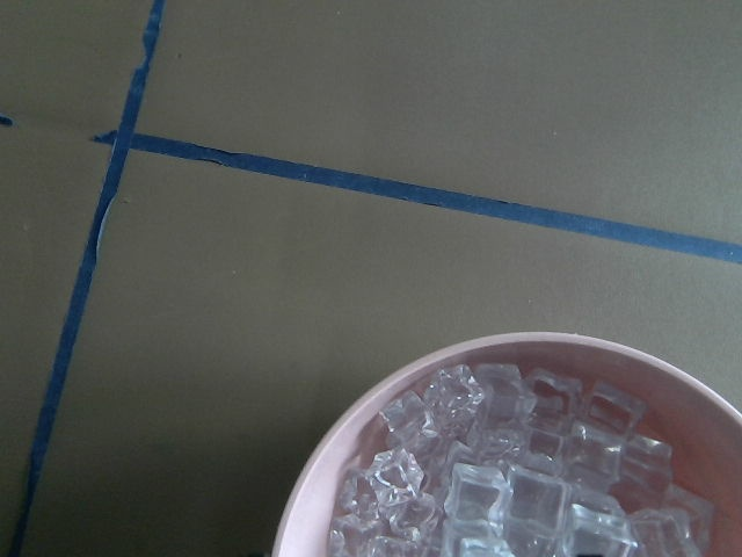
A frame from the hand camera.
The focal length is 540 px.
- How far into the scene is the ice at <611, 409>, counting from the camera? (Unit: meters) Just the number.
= 0.241
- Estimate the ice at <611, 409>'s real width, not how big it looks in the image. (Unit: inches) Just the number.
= 0.9
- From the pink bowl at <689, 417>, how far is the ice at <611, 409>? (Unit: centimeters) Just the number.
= 3.2
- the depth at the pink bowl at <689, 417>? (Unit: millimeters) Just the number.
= 218
